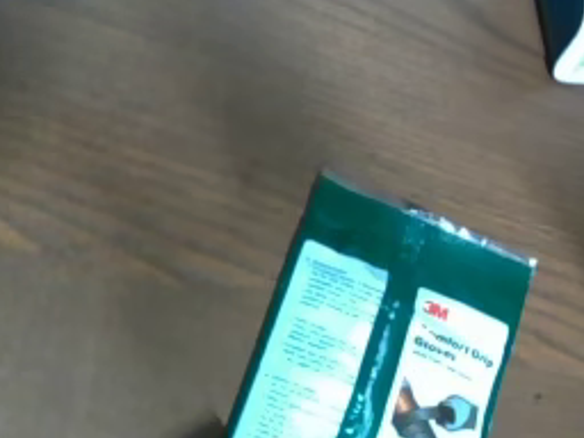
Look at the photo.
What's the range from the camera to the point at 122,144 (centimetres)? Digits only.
41.9

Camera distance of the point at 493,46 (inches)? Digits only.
20.0

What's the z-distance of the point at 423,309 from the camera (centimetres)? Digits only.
41.8

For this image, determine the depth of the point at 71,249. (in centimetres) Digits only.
39.2

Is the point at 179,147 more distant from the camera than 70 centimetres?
no

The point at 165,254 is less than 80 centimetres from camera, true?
yes

